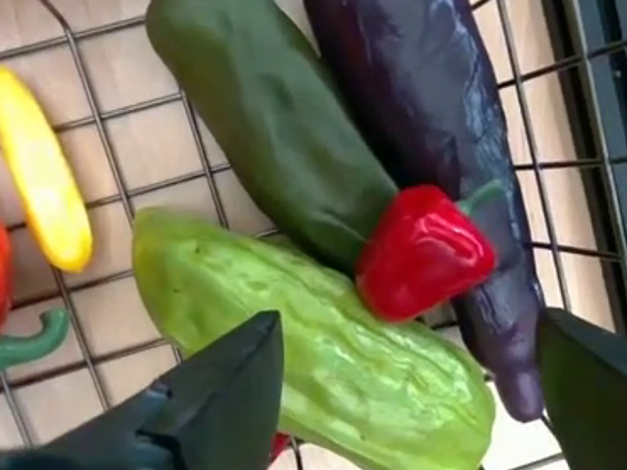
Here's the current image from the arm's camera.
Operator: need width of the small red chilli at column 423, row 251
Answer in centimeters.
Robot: approximately 3.5 cm
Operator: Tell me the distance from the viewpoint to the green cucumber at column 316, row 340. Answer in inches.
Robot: approximately 5.8 in
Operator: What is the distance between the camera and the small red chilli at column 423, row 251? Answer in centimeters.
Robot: approximately 13.9 cm
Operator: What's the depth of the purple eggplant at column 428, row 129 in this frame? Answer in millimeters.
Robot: approximately 154 mm
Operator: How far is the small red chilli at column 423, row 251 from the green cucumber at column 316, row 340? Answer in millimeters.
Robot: approximately 37 mm
